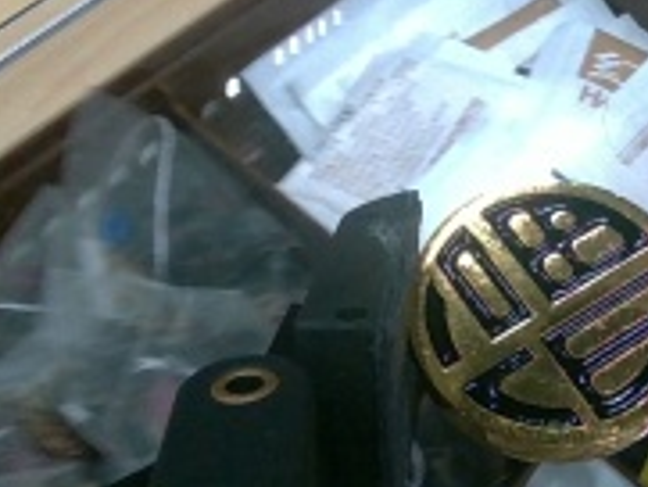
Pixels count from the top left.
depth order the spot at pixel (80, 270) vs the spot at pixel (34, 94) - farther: spot at pixel (34, 94)
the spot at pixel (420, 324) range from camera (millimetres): 90
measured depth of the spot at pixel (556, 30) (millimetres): 211
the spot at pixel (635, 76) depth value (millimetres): 198
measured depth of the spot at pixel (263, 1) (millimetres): 203
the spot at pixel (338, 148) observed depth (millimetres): 204
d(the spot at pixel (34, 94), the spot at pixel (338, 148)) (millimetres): 135
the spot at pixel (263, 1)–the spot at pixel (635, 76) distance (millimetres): 100
